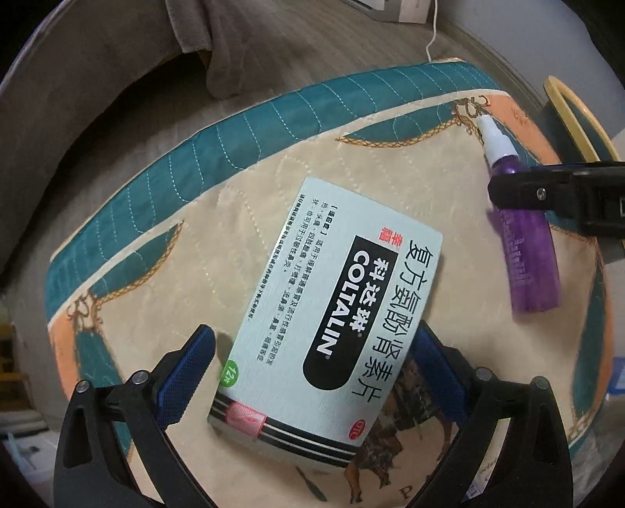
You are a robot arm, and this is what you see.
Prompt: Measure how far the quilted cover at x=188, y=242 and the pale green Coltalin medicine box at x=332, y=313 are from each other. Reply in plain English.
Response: Just about 87mm.

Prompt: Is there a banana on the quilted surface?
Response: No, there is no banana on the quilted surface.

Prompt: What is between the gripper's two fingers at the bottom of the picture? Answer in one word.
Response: Box

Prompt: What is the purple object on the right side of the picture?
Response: It is a small purple bottle with a white top.

